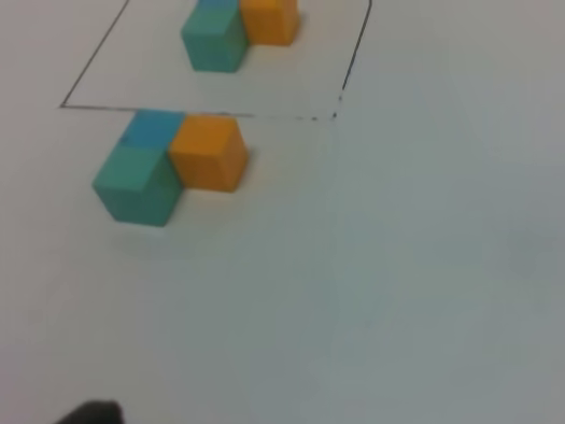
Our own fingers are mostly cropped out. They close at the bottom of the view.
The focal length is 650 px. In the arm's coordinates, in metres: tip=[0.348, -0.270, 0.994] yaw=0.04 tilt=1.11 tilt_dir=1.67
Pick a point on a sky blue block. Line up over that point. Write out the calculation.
Sky blue block: at (152, 129)
Where the gripper would land: below the picture
Gap right in the picture: about -0.151 m
Gap up in the picture: about 0.323 m
Picture right, in the arm's axes = (cos(yaw), sin(yaw)) = (cos(0.04), sin(0.04)) = (0.999, 0.040)
Picture up, in the arm's axes = (-sin(yaw), cos(yaw)) = (-0.040, 0.999)
Move = gap right * picture right + gap up * picture up = -0.151 * (0.999, 0.040) + 0.323 * (-0.040, 0.999) = (-0.164, 0.317) m
New position = tip + move = (0.348, -0.270) + (-0.164, 0.317) = (0.184, 0.047) m
Length of the move = sqrt((-0.164)^2 + 0.317^2) = 0.357 m
Lined up before moving (within 0.02 m)? 0.357 >= 0.02, so no
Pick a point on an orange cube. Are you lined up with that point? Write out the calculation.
Orange cube: at (209, 155)
Where the gripper would land: below the picture
Gap right in the picture: about -0.107 m
Gap up in the picture: about 0.293 m
Picture right, in the arm's axes = (cos(yaw), sin(yaw)) = (cos(0.04), sin(0.04)) = (0.999, 0.040)
Picture up, in the arm's axes = (-sin(yaw), cos(yaw)) = (-0.040, 0.999)
Move = gap right * picture right + gap up * picture up = -0.107 * (0.999, 0.040) + 0.293 * (-0.040, 0.999) = (-0.119, 0.288) m
New position = tip + move = (0.348, -0.270) + (-0.119, 0.288) = (0.229, 0.018) m
Length of the move = sqrt((-0.119)^2 + 0.288^2) = 0.312 m
Lined up (within 0.02 m)? 0.312 >= 0.02, so no
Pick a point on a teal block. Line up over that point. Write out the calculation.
Teal block: at (137, 183)
Where the gripper would land: below the picture
Gap right in the picture: about -0.154 m
Gap up in the picture: about 0.271 m
Picture right, in the arm's axes = (cos(yaw), sin(yaw)) = (cos(0.04), sin(0.04)) = (0.999, 0.040)
Picture up, in the arm's axes = (-sin(yaw), cos(yaw)) = (-0.040, 0.999)
Move = gap right * picture right + gap up * picture up = -0.154 * (0.999, 0.040) + 0.271 * (-0.040, 0.999) = (-0.165, 0.265) m
New position = tip + move = (0.348, -0.270) + (-0.165, 0.265) = (0.183, -0.005) m
Length of the move = sqrt((-0.165)^2 + 0.265^2) = 0.312 m
Lined up before moving (within 0.02 m)? 0.312 >= 0.02, so no
